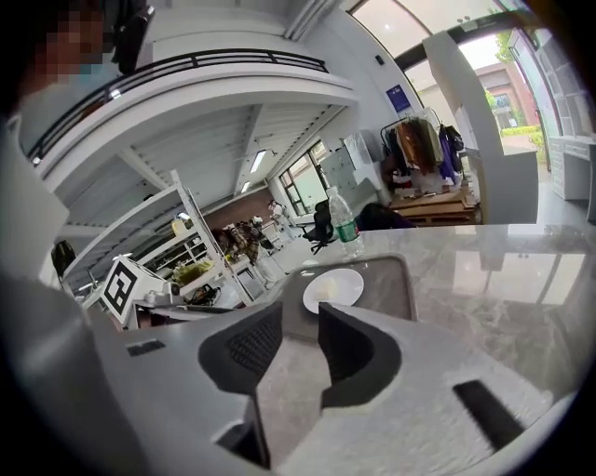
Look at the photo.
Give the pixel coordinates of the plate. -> column 332, row 290
